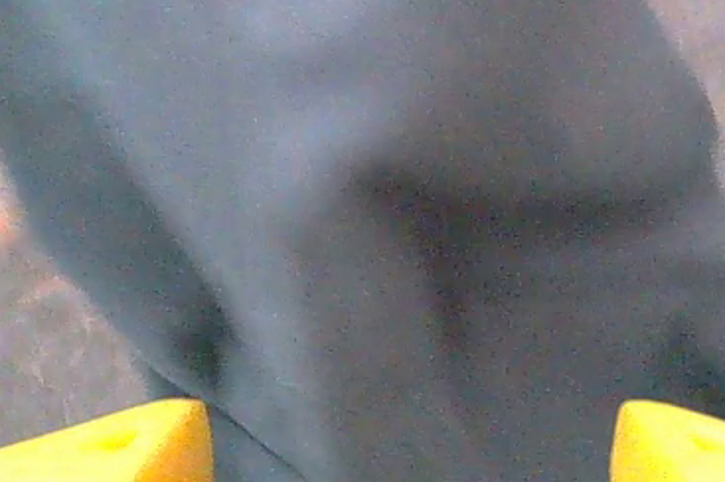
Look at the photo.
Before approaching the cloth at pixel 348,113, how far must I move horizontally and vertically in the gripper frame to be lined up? Left: 0.009 m, up: 0.030 m
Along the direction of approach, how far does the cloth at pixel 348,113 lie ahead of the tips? ~0.029 m
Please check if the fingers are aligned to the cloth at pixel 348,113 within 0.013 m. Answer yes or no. No
